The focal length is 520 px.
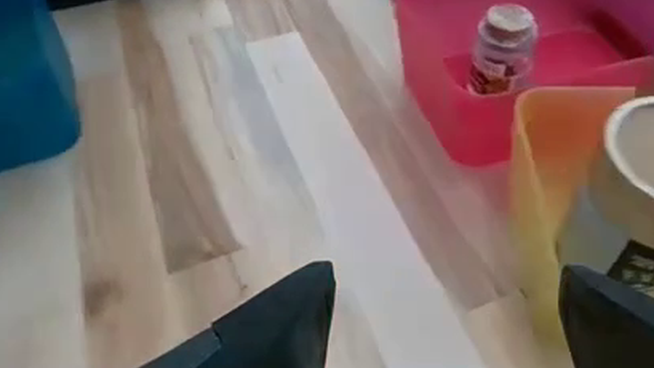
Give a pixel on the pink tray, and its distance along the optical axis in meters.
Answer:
(552, 0), 0.384 meters

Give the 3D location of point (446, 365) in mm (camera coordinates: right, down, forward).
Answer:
(59, 89, 247)

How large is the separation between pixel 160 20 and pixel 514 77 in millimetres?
296

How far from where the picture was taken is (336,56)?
1.336 feet

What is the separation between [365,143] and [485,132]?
8.3cm

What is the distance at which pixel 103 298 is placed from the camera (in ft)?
0.955

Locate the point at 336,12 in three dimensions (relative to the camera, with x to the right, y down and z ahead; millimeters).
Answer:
(10, -146, 447)

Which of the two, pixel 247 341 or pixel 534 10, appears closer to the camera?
pixel 247 341

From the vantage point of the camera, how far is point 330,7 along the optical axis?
45.1 cm

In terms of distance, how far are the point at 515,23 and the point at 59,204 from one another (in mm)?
301

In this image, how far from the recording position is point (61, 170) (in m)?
0.354

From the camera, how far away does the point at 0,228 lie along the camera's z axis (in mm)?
328

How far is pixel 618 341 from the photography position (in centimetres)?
7.5

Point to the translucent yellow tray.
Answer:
(552, 208)

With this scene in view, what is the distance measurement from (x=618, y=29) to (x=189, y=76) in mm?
331

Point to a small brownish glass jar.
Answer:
(501, 48)

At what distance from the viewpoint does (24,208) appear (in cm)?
33.6

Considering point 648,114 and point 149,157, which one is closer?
point 648,114

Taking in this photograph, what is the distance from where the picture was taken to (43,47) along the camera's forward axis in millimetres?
328

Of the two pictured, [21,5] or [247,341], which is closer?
[247,341]
